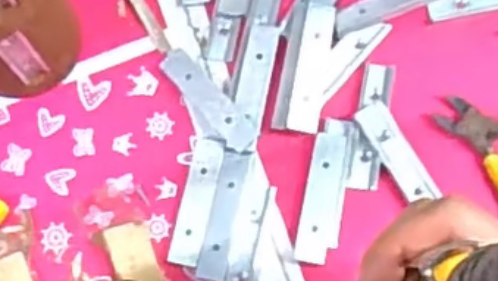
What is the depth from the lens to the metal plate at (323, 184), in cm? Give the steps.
Opposite edges: (338, 120), (312, 264)
Physical span across the view ≈ 8.8 cm
Span in pixels = sqrt((338 - 312)^2 + (264 - 120)^2) = 146 px
Focal length ≈ 840 px
Distance = focal length * physical span / span in pixels = 840 * 8.8 / 146 = 50.6 cm
